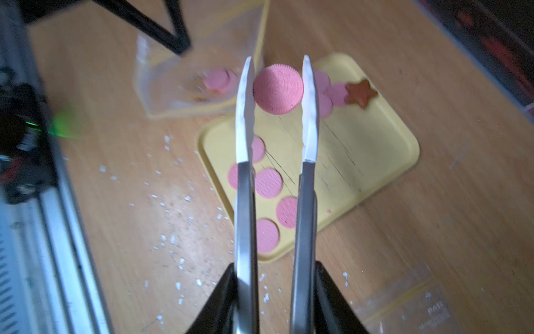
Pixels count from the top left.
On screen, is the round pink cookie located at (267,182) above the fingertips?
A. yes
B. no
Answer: A
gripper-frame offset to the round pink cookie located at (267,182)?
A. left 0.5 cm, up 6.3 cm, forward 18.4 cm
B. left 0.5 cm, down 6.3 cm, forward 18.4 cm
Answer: B
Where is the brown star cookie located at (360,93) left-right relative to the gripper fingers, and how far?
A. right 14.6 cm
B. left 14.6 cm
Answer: A
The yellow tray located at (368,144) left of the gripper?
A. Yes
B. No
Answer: B
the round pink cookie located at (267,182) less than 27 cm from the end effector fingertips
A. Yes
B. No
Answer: A
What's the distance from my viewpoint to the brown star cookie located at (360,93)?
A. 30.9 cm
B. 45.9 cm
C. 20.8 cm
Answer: A
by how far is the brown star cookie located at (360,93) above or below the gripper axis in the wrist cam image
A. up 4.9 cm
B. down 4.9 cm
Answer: A
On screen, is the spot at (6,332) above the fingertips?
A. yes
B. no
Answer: B
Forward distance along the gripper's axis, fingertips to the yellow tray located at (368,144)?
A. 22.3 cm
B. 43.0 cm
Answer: A
